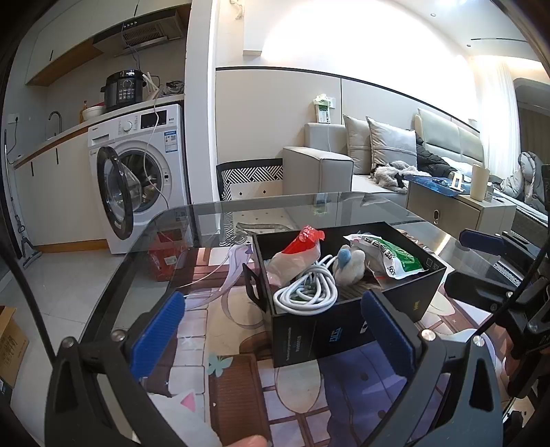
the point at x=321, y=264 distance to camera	19.3 cm
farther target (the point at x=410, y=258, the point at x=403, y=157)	The point at x=403, y=157
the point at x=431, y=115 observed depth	150.3 cm
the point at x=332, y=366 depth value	15.4 cm
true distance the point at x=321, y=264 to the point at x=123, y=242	128.8 cm
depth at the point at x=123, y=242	105.3 cm
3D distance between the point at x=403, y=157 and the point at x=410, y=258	144.4 cm
